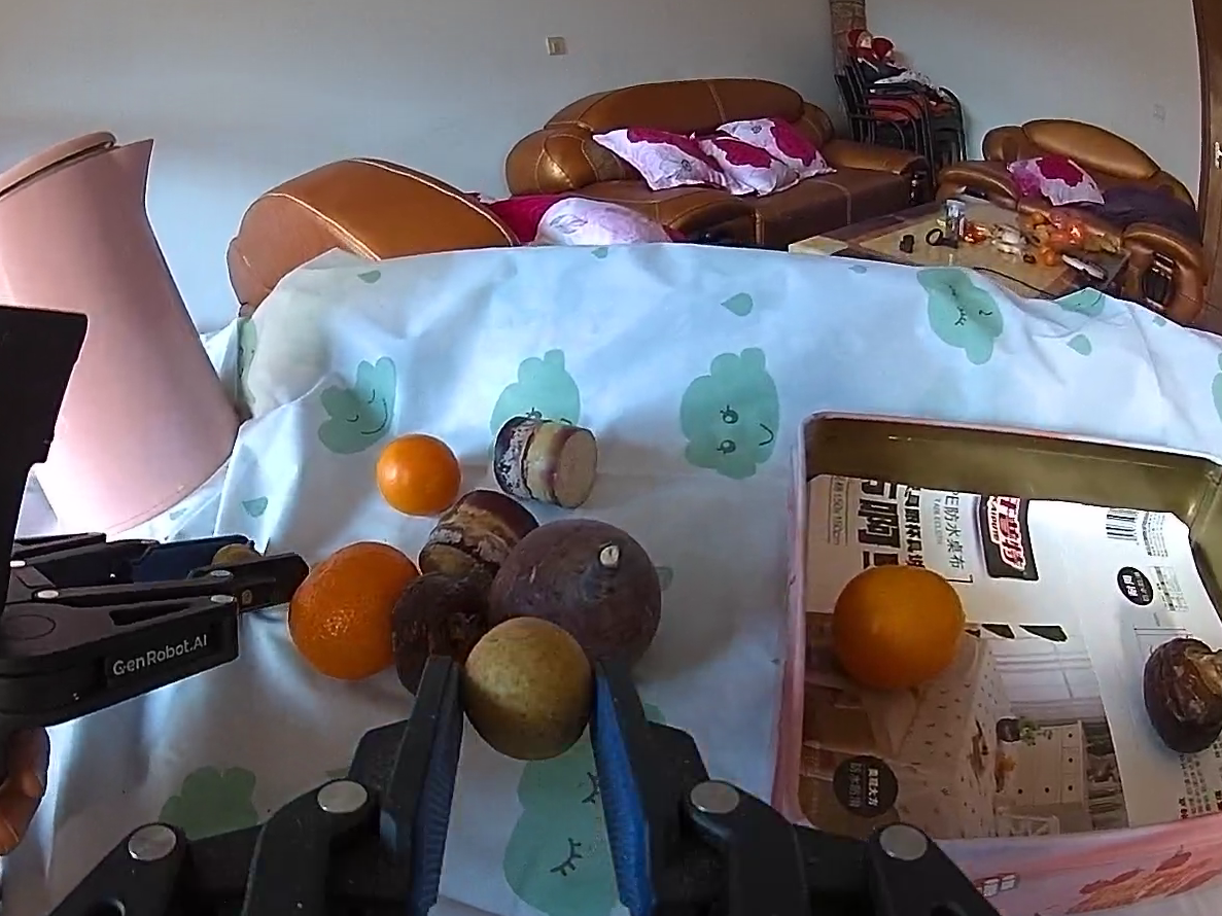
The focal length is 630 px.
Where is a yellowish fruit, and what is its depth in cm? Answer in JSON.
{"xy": [899, 620], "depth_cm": 14.5}
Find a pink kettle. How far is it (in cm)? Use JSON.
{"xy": [51, 234], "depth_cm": 23.0}
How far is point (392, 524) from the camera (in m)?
0.267
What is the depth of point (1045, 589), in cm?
16.6
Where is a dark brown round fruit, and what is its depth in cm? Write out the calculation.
Pixel: (584, 577)
Edges: (508, 556), (659, 616)
Size in pixels = sqrt((659 - 508)^2 + (616 - 556)^2) = 162 px
Real size: about 4.6 cm
Depth = focal length * real size / size in pixels = 630 * 4.6 / 162 = 17.9 cm
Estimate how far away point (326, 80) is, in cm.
183.1
